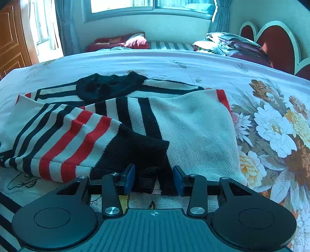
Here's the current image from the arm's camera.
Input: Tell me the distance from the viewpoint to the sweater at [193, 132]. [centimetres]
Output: About 18.8 centimetres.
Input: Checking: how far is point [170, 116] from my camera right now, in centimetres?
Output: About 20.9 centimetres.
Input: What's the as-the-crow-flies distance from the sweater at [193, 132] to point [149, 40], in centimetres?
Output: About 176.4 centimetres.
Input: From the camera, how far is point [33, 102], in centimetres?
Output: About 23.0 centimetres.
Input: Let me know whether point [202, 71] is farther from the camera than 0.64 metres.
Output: No.
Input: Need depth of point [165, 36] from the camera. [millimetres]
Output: About 1488 millimetres.
